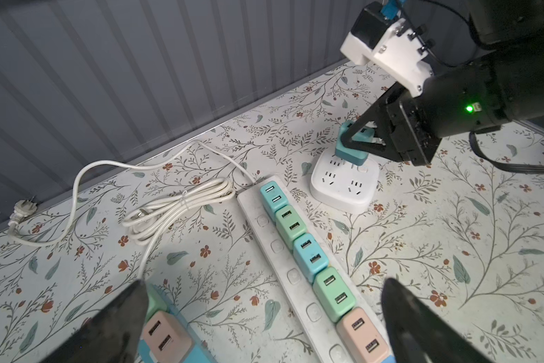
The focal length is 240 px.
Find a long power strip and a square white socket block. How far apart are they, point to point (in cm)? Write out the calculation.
Long power strip: pixel (327, 343), depth: about 25.3 cm
Square white socket block: pixel (343, 183), depth: about 37.4 cm
Difference across the image: about 16.0 cm
Depth difference = 37.4 - 25.3 = 12.1 cm
Total distance = sqrt(difference across the image^2 + depth difference^2) = sqrt(16.0^2 + 12.1^2) = 20.1 cm
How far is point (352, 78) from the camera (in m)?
0.59
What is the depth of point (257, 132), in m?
0.51
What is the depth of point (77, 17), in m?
0.34
